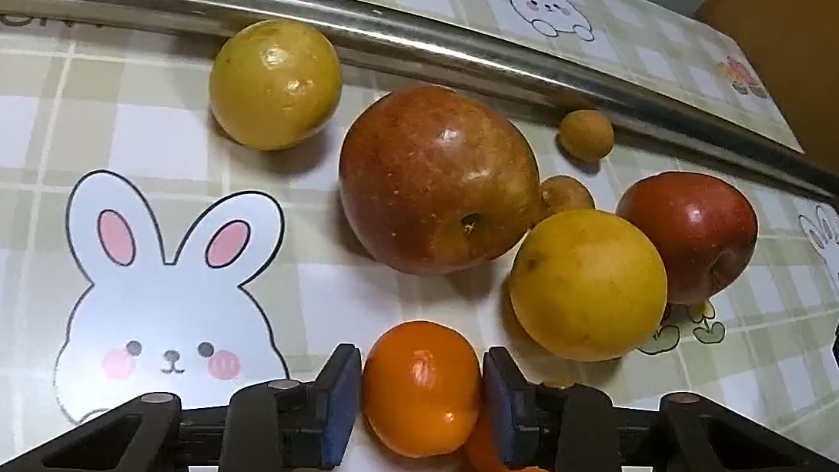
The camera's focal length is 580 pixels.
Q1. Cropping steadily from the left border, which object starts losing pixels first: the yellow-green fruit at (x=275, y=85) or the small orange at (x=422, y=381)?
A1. The yellow-green fruit

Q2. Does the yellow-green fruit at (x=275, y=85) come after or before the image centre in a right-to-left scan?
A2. After

